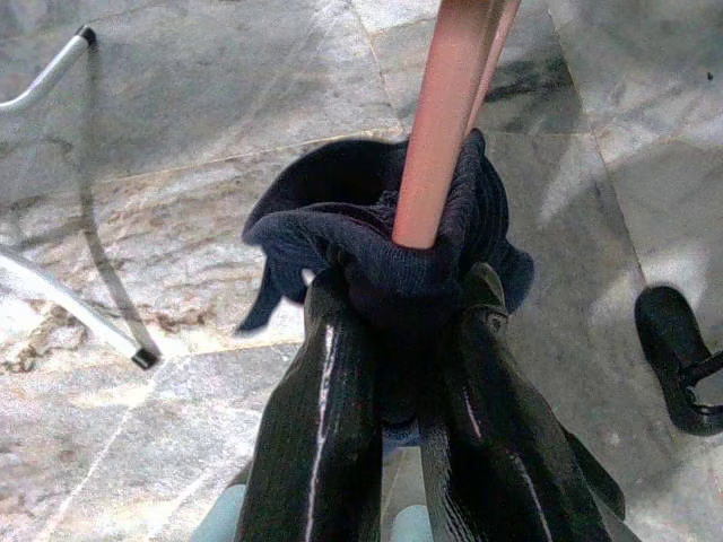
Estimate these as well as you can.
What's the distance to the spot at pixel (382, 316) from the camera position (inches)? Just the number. 2.8
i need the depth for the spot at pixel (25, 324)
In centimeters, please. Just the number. 78.9
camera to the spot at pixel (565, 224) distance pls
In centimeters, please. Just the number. 66.6
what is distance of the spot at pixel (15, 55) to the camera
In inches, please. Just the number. 33.7
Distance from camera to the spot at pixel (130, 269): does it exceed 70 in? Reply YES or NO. NO
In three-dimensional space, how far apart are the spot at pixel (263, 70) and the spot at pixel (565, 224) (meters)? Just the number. 0.550
